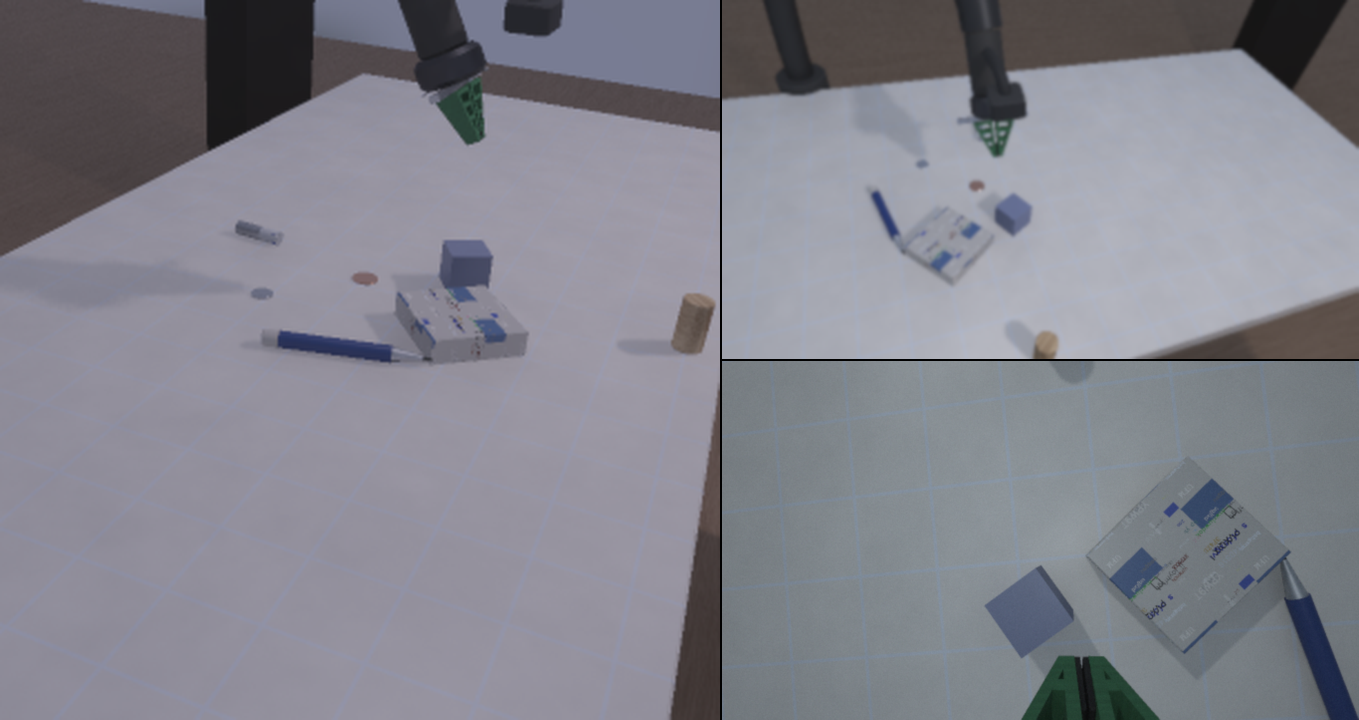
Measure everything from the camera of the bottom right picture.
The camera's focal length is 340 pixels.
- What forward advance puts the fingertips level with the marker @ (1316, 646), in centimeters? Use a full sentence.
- In the pointing direction, the distance still to close between the jaws and the marker @ (1316, 646) is 9.7 cm.
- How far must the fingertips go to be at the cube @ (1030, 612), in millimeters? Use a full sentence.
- Distance from the claw tips to the cube @ (1030, 612) is estimated at 112 mm.
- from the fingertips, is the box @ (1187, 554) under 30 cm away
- yes
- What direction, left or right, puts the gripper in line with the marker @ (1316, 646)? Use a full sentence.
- To line up with the marker @ (1316, 646), the gripper must shift right.
